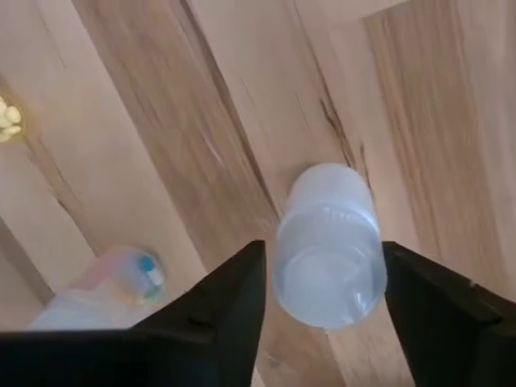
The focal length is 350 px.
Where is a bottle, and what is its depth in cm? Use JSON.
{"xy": [328, 268], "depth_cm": 9.2}
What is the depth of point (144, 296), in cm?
16.0
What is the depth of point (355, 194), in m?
0.121
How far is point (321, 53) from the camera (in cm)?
12.9
